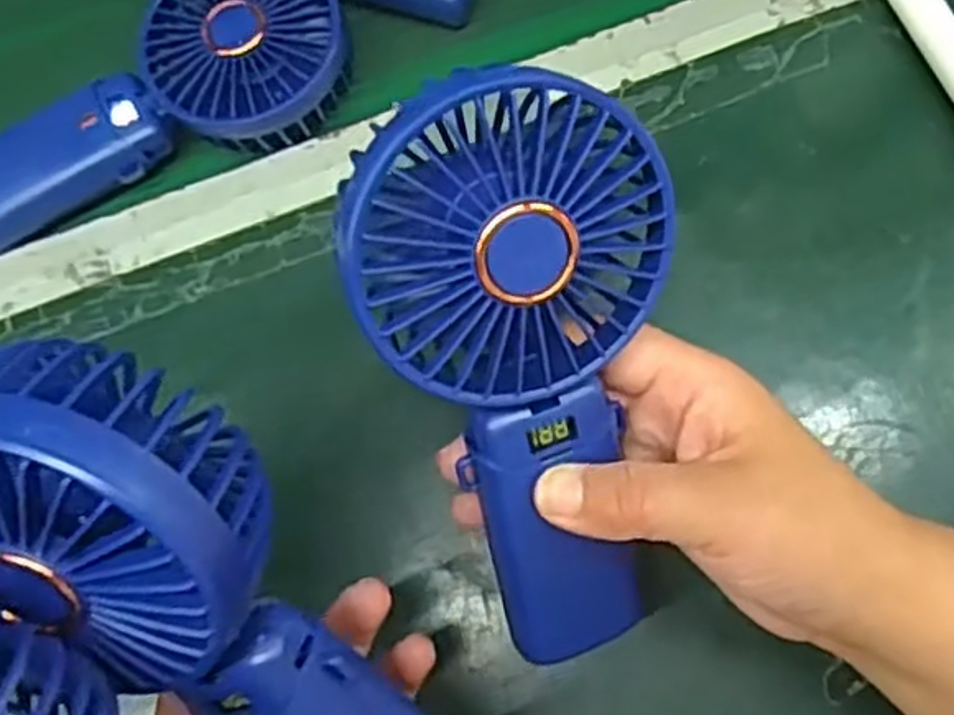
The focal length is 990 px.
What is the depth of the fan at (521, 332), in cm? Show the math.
Opposite edges: (397, 110), (641, 617)
Physical span ≈ 15.9 cm
Span in the image = sqrt((641 - 397)^2 + (617 - 110)^2) = 563 px
Distance = focal length * physical span / span in the image = 990 * 15.9 / 563 = 28.0 cm
